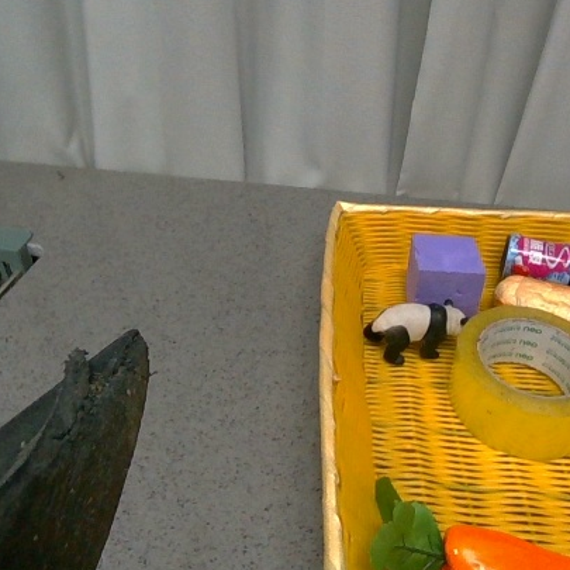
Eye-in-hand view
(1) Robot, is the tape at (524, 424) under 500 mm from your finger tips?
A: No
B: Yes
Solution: B: Yes
